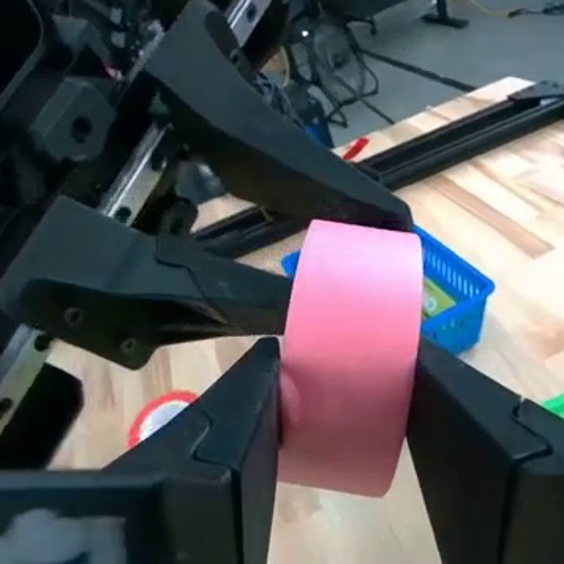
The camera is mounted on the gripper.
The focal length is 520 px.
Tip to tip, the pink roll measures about 5 centimetres.
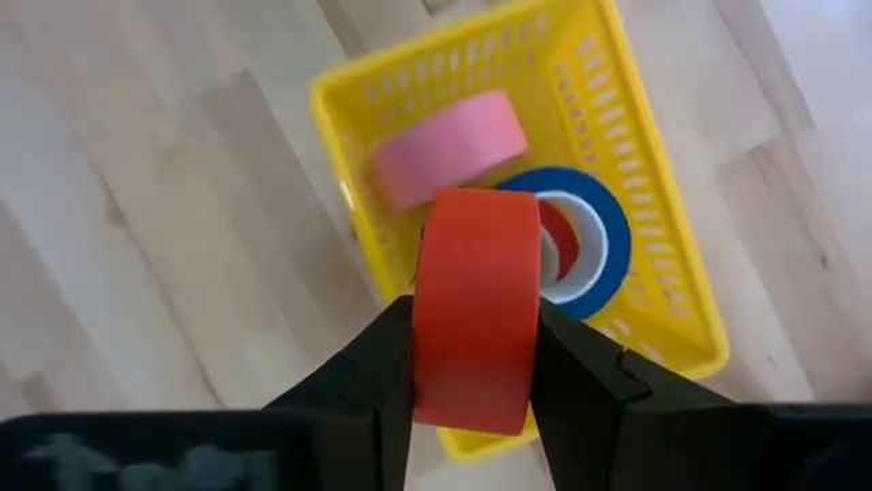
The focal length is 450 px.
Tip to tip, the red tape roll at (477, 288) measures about 5 centimetres.
